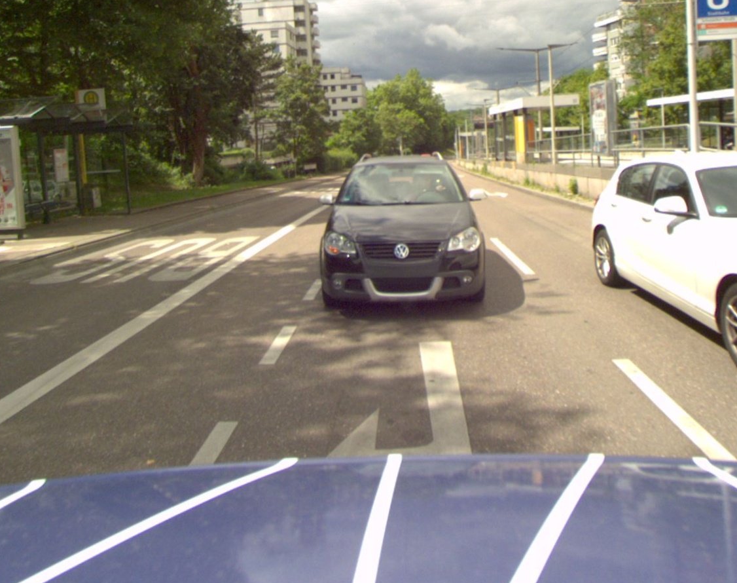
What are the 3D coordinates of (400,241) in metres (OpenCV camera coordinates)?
(0.31, -0.48, 5.59)

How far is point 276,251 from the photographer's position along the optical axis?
10574mm

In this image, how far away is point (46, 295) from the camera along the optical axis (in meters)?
8.06

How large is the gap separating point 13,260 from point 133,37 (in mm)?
6815

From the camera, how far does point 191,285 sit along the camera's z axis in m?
8.31

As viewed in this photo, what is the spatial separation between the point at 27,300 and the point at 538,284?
20.8ft

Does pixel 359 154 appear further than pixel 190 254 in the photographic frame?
Yes

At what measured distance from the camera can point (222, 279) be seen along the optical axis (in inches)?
336

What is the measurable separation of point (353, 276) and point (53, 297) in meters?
4.57

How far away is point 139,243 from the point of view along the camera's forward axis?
12514 mm

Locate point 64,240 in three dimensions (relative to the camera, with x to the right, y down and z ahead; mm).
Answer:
(-6157, -1120, 12507)

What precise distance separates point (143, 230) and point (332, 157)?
40.7 meters

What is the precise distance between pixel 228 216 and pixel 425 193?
11.4 meters

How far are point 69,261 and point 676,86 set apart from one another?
54.2m

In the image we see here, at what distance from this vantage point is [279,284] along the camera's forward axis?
8025mm

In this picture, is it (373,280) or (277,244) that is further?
(277,244)

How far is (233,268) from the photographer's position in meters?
9.26

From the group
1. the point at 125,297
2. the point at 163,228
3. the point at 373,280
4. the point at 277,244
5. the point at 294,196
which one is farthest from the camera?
the point at 294,196

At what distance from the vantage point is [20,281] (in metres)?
8.96

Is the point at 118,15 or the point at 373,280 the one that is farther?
the point at 118,15

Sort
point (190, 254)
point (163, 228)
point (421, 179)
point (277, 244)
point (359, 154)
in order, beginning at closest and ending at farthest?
1. point (421, 179)
2. point (190, 254)
3. point (277, 244)
4. point (163, 228)
5. point (359, 154)

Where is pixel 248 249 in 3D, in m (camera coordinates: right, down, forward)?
(-2.12, -0.79, 10.90)

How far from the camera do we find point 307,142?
48.9 meters
